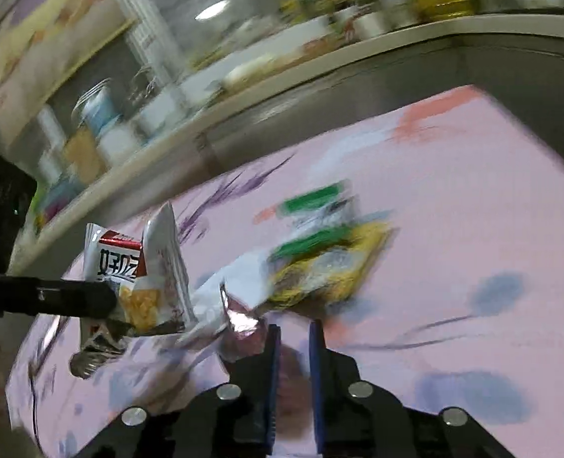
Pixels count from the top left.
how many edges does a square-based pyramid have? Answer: eight edges
Depth reading at the surface at 446,51? A rough figure will do. Say it as you would aloud. Answer: Twenty-six inches
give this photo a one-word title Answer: wrappers
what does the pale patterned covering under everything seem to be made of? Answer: it looks like it's made of fabric.
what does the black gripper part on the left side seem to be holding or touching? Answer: a shiny crinkled packet
Which of the surface at 432,455 and the surface at 95,85 is the camera farther from? Answer: The surface at 95,85
Estimate the distance between the camera and the red wrapper at pixel 242,320. A rough figure will do. Say it as you would aloud. Answer: Nine inches
